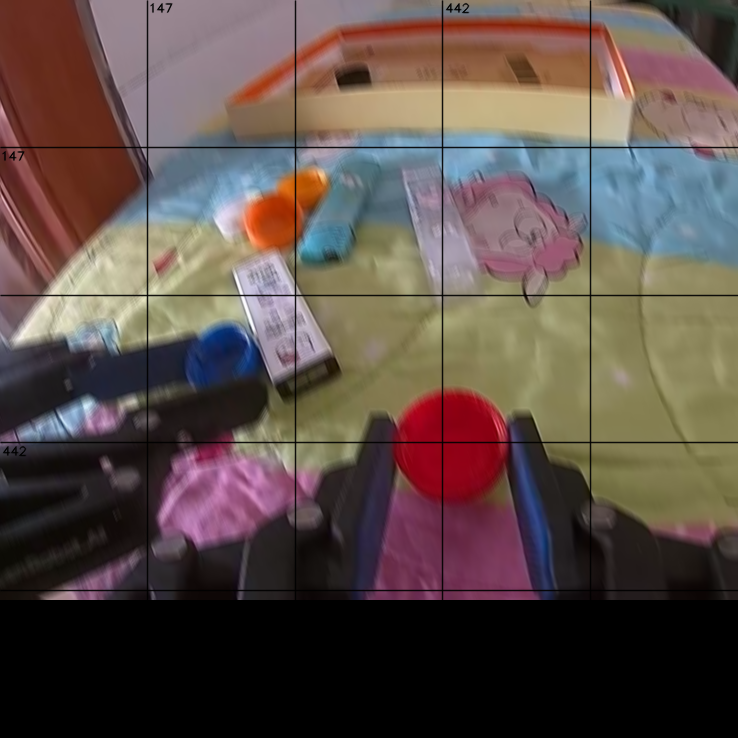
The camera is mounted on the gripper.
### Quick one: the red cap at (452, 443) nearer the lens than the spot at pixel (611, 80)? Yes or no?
Yes.

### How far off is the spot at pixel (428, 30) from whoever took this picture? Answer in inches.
17.2

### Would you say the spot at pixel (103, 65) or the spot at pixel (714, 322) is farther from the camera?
spot at pixel (103, 65)

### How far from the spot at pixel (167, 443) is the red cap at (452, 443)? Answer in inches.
3.2

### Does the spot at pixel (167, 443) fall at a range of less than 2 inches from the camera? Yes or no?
No.

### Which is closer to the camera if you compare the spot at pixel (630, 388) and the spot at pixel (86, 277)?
spot at pixel (630, 388)

